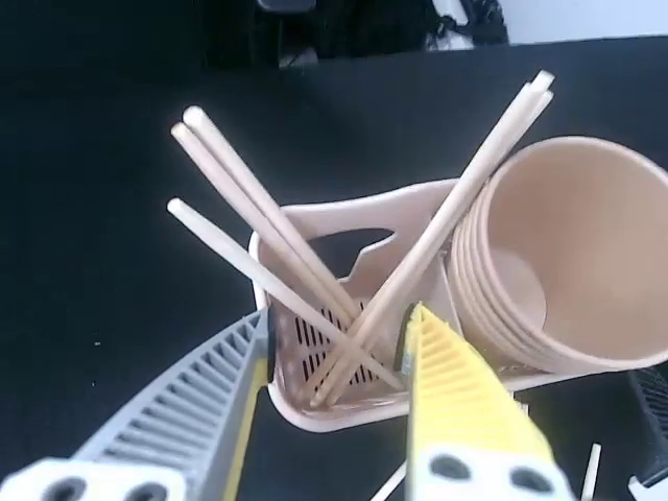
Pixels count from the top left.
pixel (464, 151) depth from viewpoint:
0.371 meters
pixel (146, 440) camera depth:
0.081 meters
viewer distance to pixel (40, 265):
0.327 meters
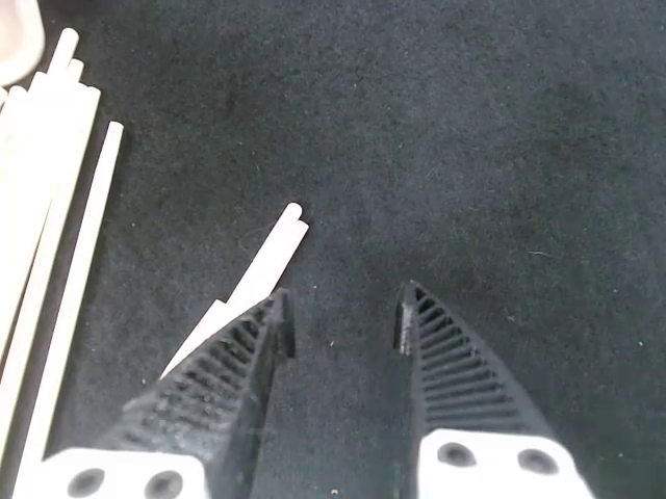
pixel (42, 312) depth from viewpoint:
0.166 meters
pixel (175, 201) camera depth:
0.172 meters
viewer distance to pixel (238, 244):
0.168 meters
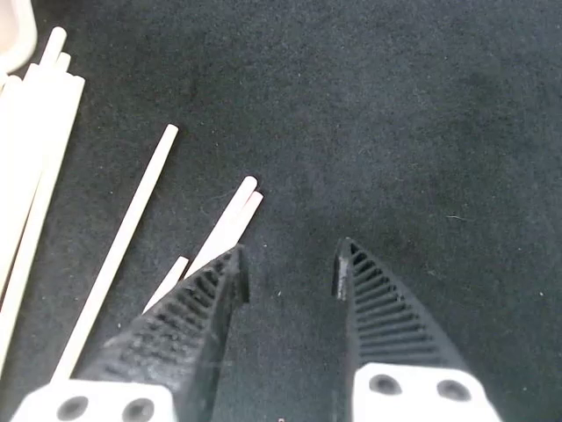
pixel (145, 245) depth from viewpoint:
0.166 meters
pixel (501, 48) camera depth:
0.179 meters
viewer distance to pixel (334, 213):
0.167 meters
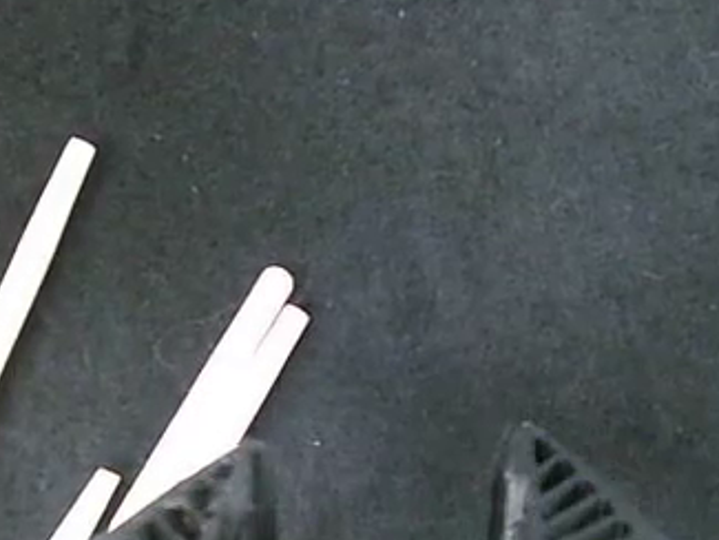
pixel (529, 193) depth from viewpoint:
0.174 meters
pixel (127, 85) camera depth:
0.180 meters
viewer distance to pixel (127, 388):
0.166 meters
